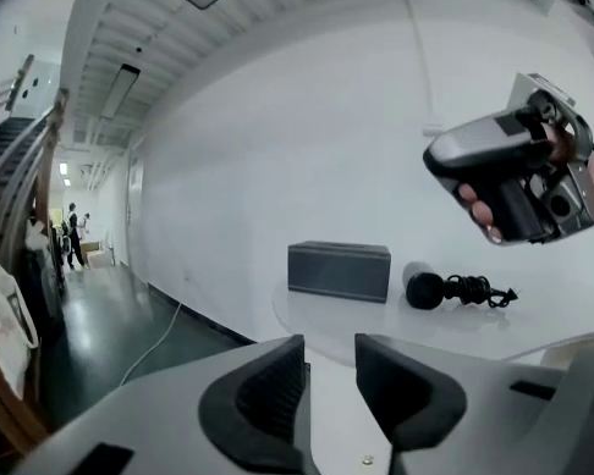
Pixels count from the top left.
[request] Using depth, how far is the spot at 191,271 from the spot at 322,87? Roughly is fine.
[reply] It's about 161 centimeters.
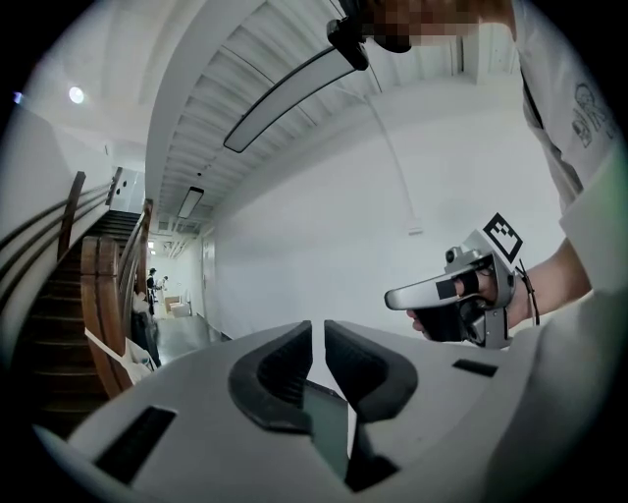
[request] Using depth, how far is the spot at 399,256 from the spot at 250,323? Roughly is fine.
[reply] It's about 180 centimeters.
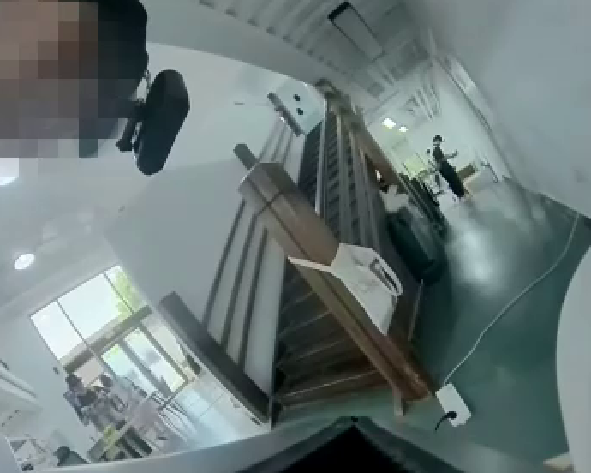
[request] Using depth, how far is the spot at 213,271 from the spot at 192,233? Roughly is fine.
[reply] It's about 42 centimeters.
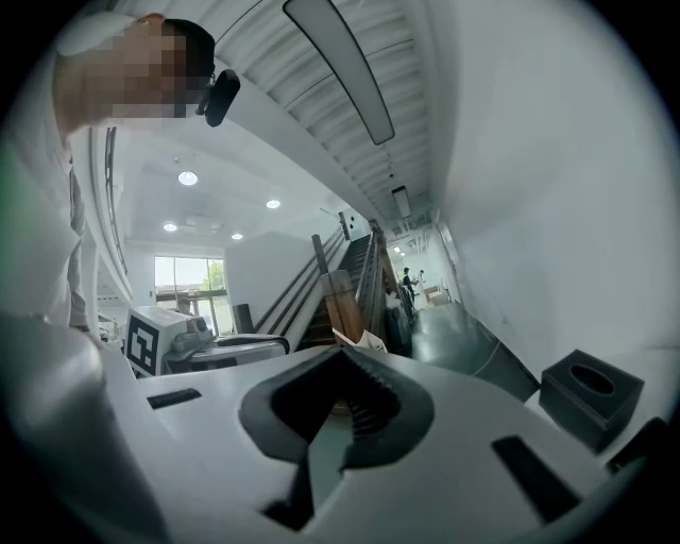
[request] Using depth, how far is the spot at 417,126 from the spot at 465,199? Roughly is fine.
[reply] It's about 94 centimeters.
